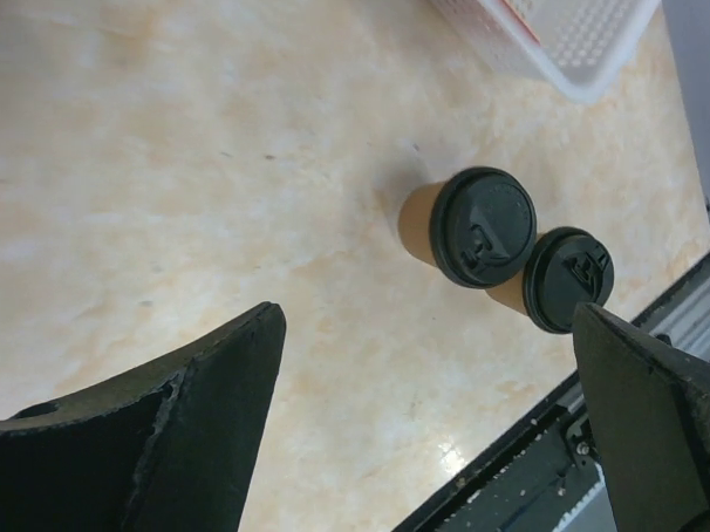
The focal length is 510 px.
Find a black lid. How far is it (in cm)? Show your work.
Pixel: (482, 222)
Edges: (483, 168), (483, 287)
Size in pixels = 287 - 168 = 119 px
Real size ~ 8.5 cm
Depth = focal length * real size / size in pixels = 510 * 8.5 / 119 = 36.4 cm
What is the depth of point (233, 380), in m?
0.11
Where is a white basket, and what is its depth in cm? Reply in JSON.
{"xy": [551, 22], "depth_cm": 47.0}
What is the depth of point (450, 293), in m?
0.47
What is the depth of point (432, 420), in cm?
47.7
